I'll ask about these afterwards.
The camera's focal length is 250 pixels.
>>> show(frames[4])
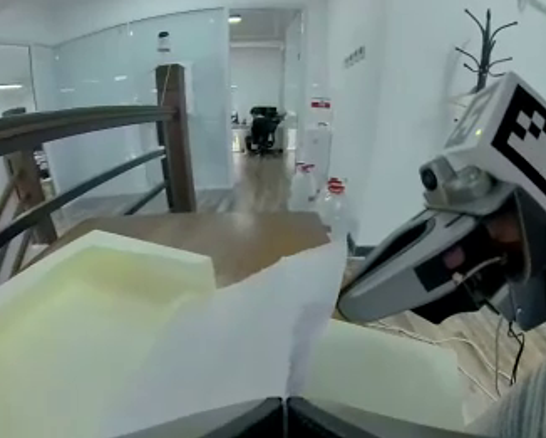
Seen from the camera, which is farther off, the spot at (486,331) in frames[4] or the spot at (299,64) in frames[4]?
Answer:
the spot at (299,64) in frames[4]
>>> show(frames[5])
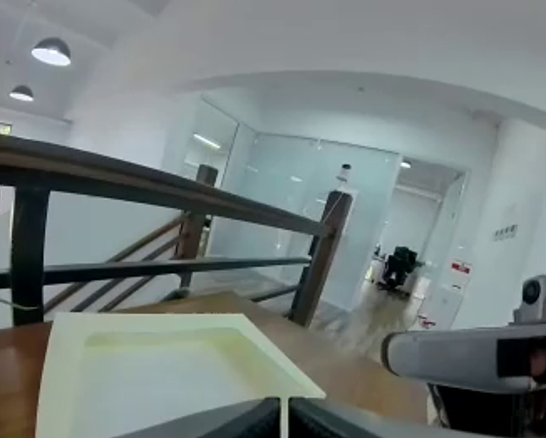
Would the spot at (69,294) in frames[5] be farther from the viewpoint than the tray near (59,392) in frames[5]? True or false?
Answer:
true
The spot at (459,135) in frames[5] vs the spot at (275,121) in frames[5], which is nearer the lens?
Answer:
the spot at (459,135) in frames[5]
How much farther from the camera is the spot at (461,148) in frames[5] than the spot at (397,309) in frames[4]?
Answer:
283 cm
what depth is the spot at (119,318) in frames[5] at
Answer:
around 33 cm
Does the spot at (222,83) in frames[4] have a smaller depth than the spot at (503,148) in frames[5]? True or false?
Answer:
false
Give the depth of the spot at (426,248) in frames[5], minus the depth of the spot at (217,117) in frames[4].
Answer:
58 cm
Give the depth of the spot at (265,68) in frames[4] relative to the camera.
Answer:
around 434 cm
